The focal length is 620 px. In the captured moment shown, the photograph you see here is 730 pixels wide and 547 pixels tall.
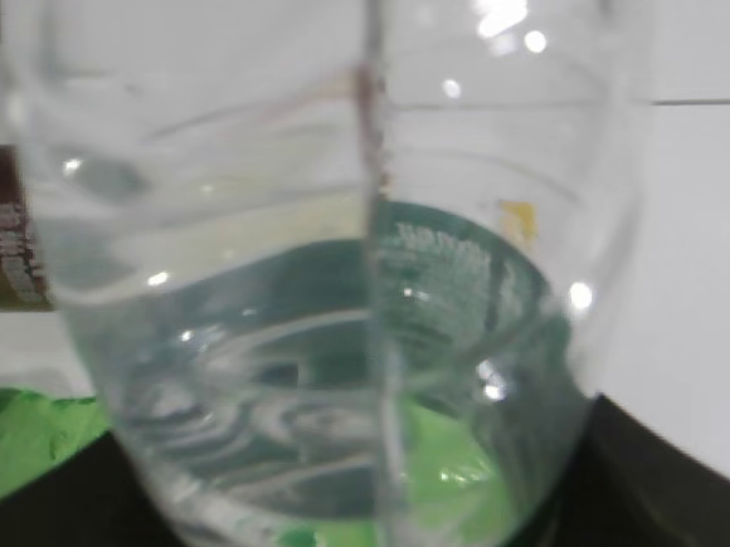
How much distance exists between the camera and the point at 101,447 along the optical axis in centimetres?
8.4

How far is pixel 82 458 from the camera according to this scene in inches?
3.21

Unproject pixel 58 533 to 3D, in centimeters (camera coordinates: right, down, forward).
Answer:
(-3.1, 2.7, 6.5)

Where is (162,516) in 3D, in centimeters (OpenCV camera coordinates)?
(-2.7, 3.2, 8.4)

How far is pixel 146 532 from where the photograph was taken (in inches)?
3.14

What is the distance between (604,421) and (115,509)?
64 mm

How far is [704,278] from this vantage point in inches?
11.46

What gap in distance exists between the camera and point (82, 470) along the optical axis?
7.9cm

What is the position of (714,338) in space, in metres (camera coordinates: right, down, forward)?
(0.162, 0.030, 0.286)

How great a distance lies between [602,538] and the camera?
0.077 m

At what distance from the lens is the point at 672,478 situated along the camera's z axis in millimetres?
73

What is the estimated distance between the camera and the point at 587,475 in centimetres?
8.2

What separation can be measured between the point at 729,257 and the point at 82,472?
300 mm

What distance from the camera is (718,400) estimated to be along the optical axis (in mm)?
281

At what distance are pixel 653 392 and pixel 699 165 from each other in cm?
11.4
